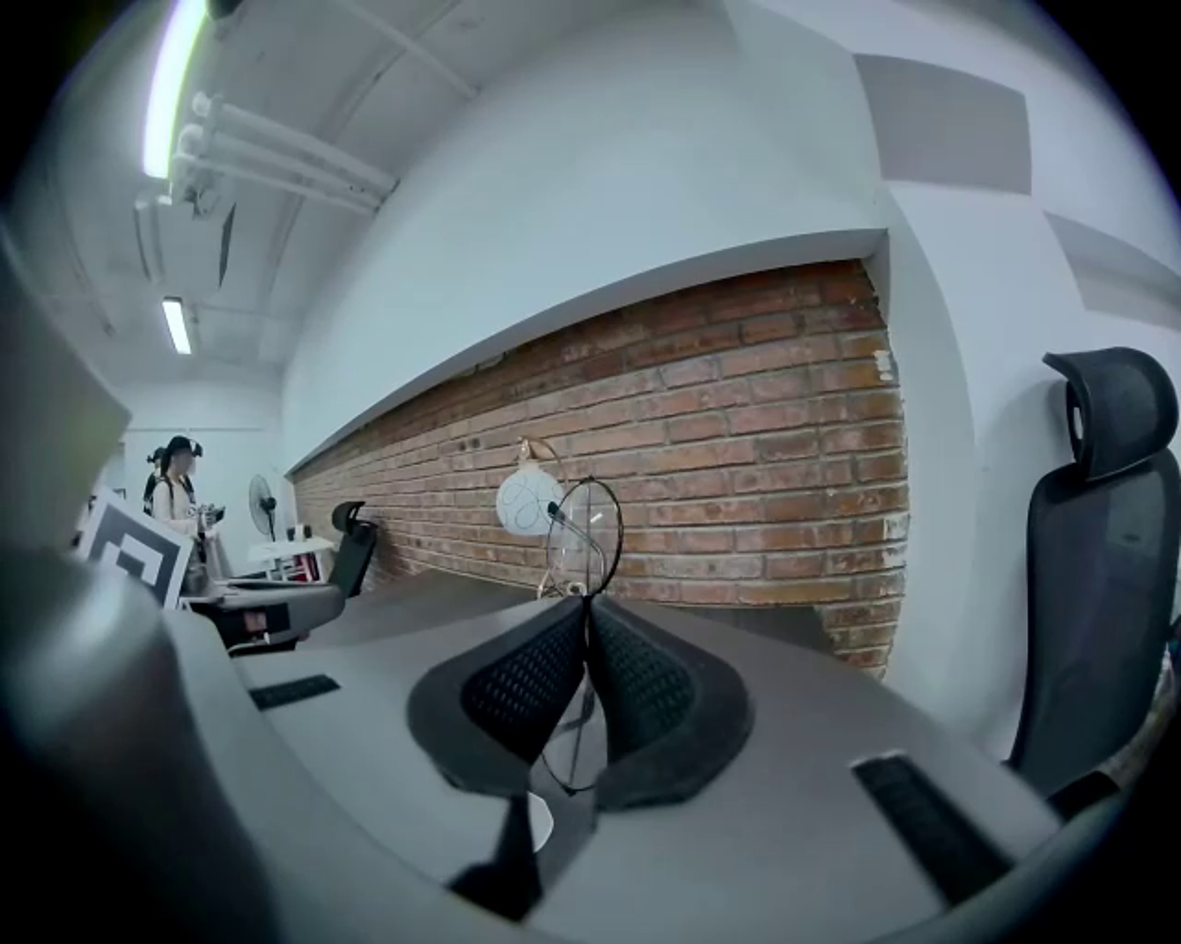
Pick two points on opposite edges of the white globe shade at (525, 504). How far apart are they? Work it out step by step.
True size ≈ 12.7 cm
Opposite edges: (513, 533), (540, 469)
Size in pixels = sqrt((540 - 513)^2 + (533 - 469)^2) = 69 px
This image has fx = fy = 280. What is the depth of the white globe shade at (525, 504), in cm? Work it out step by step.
Depth = focal length * true size / size in pixels = 280 * 12.7 / 69 = 51.5 cm
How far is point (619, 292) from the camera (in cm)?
49.6
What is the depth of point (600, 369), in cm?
63.6
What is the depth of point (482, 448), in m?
0.833
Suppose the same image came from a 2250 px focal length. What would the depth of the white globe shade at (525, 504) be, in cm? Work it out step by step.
Depth = focal length * true size / size in pixels = 2250 * 12.7 / 69 = 414.1 cm
